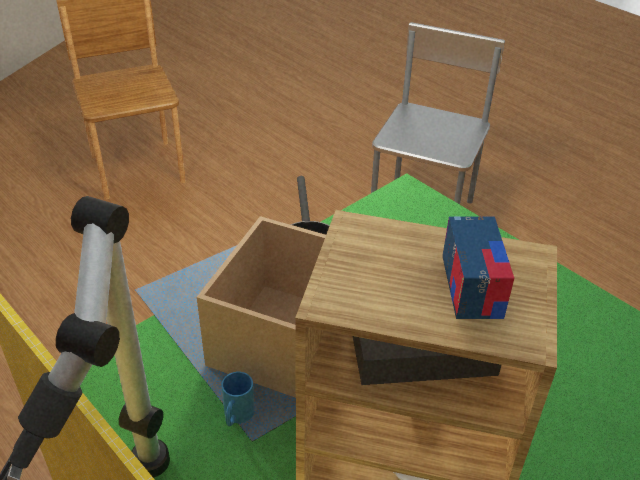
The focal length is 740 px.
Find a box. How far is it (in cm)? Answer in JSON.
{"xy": [477, 267], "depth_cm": 97.2}
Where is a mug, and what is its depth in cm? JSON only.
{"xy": [238, 404], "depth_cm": 154.7}
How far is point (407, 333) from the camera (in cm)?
98.6
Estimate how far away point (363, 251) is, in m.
1.11
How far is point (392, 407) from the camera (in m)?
1.07
